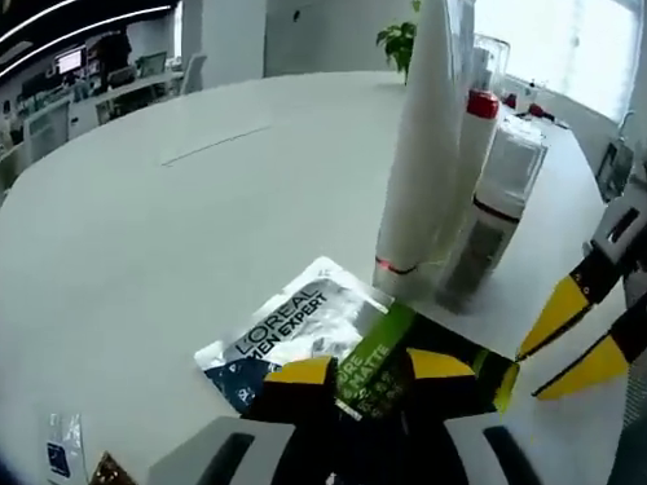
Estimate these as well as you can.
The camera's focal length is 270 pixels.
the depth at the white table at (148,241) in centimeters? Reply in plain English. Along the camera's viewing axis, the white table at (148,241) is 22.1 cm out.
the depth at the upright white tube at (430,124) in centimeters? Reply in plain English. Along the camera's viewing axis, the upright white tube at (430,124) is 9.7 cm out.
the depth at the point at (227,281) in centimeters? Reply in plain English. Along the camera's viewing axis, the point at (227,281) is 19.1 cm out.
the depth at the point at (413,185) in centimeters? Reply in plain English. Along the camera's viewing axis, the point at (413,185) is 11.9 cm out.
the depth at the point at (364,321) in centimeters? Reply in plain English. Along the camera's viewing axis, the point at (364,321) is 16.3 cm out.
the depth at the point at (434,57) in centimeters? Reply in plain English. Along the camera's viewing axis, the point at (434,57) is 7.8 cm out.
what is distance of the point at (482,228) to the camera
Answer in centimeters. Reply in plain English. The picture puts the point at (482,228) at a depth of 12.4 cm.
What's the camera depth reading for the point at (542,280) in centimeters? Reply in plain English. The picture puts the point at (542,280) at a depth of 18.4 cm.
